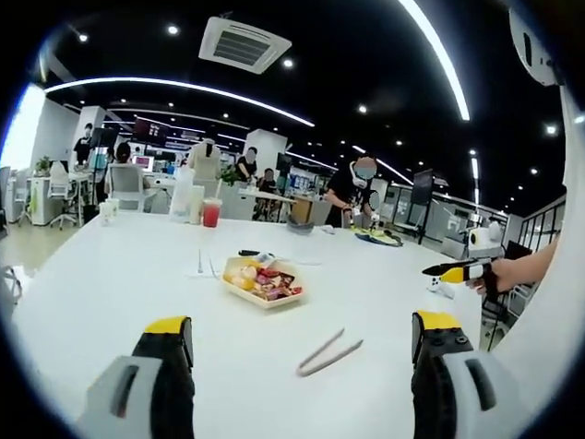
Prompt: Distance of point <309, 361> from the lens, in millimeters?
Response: 244 millimeters

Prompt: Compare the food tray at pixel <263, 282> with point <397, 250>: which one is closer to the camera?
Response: the food tray at pixel <263, 282>

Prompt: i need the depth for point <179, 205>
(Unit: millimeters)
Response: 765 millimeters

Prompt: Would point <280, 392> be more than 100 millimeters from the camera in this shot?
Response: yes

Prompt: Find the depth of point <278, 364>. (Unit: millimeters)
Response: 228 millimeters

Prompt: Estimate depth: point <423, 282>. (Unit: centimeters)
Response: 65.4 centimeters

